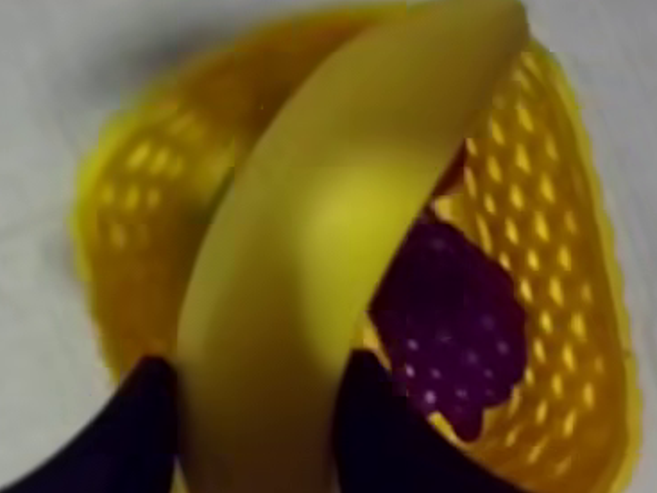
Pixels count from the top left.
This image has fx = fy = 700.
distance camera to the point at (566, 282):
276 millimetres
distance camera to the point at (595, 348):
264 millimetres
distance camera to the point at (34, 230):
323 millimetres
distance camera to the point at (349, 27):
227 millimetres
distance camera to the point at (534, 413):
279 millimetres
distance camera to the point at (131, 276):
231 millimetres
